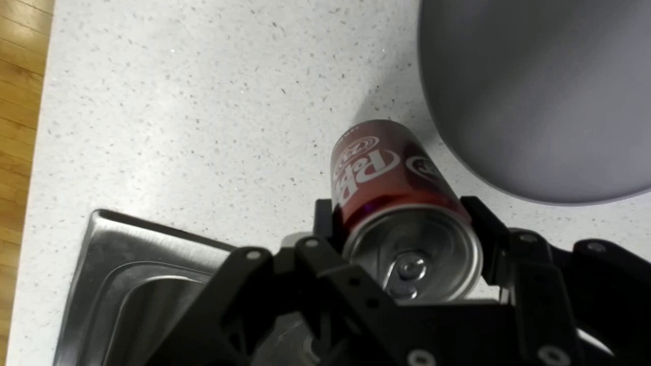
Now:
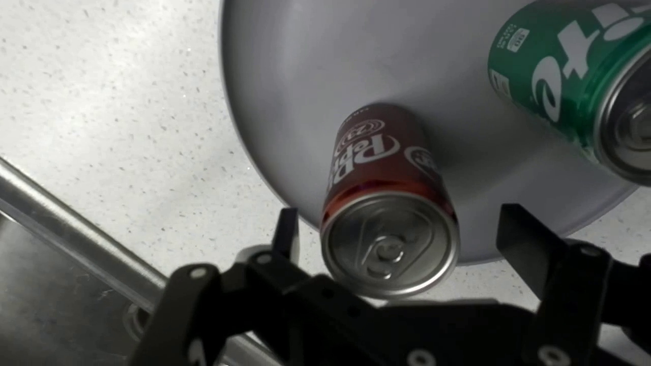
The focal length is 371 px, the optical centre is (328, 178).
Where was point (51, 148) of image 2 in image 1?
[268, 219]
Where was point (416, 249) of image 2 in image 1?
moved
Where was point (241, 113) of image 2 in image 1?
[443, 123]
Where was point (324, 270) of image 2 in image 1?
hidden
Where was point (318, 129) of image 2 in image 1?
[507, 110]
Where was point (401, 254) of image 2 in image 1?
moved
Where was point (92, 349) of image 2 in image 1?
out of view
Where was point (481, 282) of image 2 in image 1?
out of view
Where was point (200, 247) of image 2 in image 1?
hidden
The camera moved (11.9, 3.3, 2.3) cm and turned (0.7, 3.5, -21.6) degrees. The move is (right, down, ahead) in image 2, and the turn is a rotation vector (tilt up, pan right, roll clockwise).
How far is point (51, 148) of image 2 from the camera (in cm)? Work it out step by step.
Same point in image 1: (268, 219)
Lens distortion: small
With the camera's turn undone = (268, 219) rotated by (-0.7, -3.5, 21.6) degrees = (233, 194)
Shift in x = 233 - 51 = 182 px
Pixels from centre = 233 - 328 = -95 px
Depth = (focal length · move right - pixels from centre · move ahead) / shift = (371 · 11.9 - (-95) · 2.3) / 182 = (4414.9 - (-218.5)) / 182 = 4633.4 / 182 = 25.5 cm
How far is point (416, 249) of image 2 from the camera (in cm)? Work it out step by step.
Same point in image 1: it moved, so can't triangulate
Depth ≈ 14.2 cm
